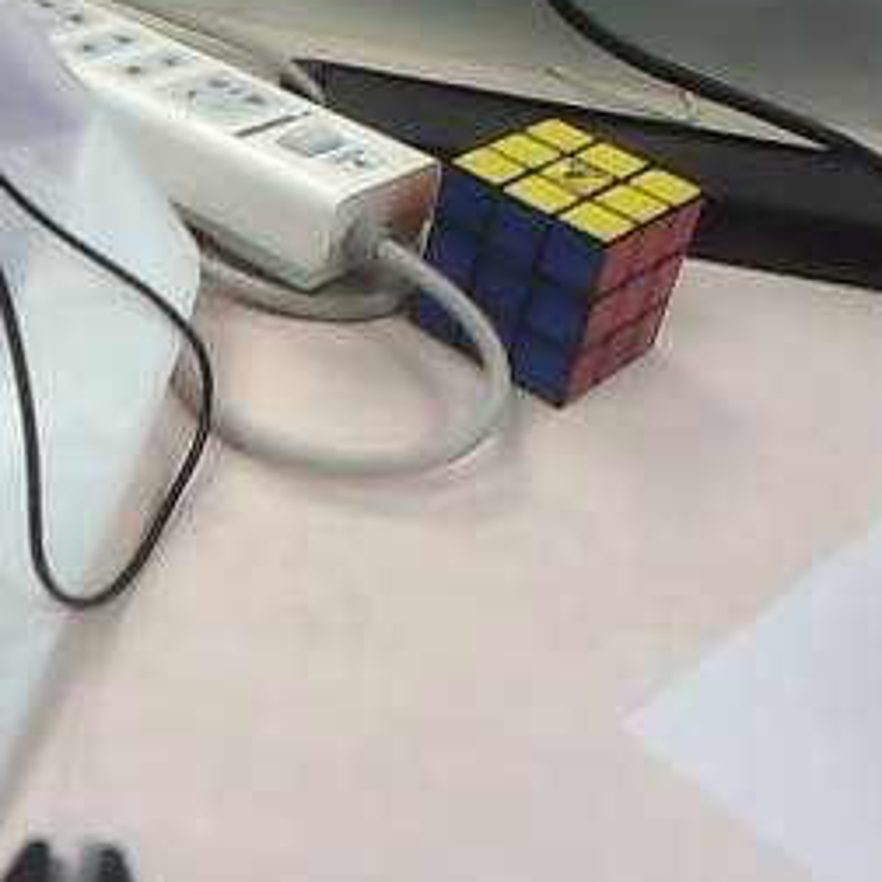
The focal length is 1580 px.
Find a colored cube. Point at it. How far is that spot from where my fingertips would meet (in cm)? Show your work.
Where the fingertips would meet: at (70, 872), depth: about 9.5 cm
Colored cube: at (558, 229), depth: about 44.7 cm
Forward = object depth - fingertip depth = 44.7 - 9.5 = 35.2 cm
Right of the fingertips: about 10.3 cm
Down from the fingertips: about -4.0 cm
Total distance = sqrt(forward^2 + right^2 + down^2) = sqrt(35.2^2 + 10.3^2 + (-4.0)^2) = 36.9 cm
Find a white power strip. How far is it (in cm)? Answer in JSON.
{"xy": [285, 180], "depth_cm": 47.5}
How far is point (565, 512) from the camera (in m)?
0.425
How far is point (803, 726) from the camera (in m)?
0.369
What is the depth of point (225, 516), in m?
0.403
